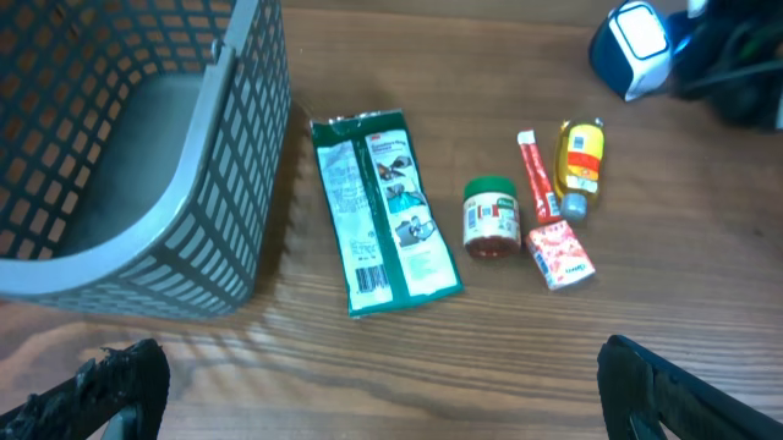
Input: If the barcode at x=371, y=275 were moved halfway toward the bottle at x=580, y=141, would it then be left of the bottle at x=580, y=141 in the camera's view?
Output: yes
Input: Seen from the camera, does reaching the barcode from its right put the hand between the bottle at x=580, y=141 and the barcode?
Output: yes
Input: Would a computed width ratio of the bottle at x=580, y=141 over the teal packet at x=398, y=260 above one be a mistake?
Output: yes
